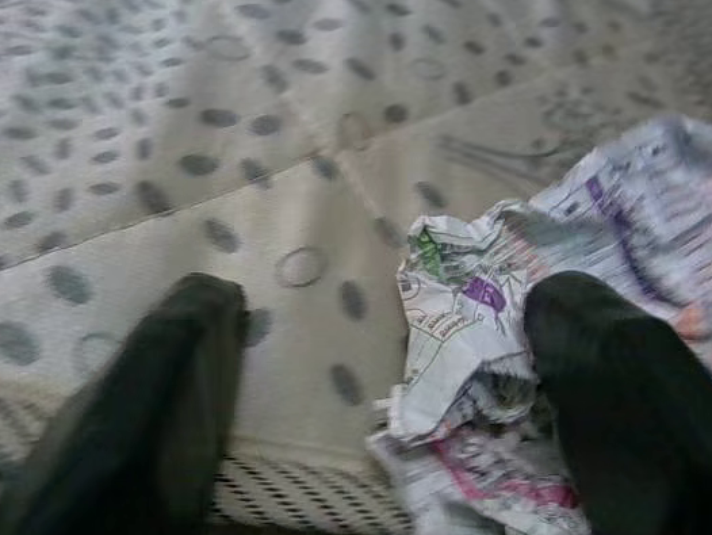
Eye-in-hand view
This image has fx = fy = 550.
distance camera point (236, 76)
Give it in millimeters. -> 128 millimeters
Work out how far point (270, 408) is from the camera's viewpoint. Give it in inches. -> 3.7 inches
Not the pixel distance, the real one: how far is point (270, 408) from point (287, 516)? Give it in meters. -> 0.017 meters
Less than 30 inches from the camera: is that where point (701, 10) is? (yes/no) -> yes
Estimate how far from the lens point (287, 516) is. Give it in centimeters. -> 8.8 centimeters
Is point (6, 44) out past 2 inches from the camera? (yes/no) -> yes
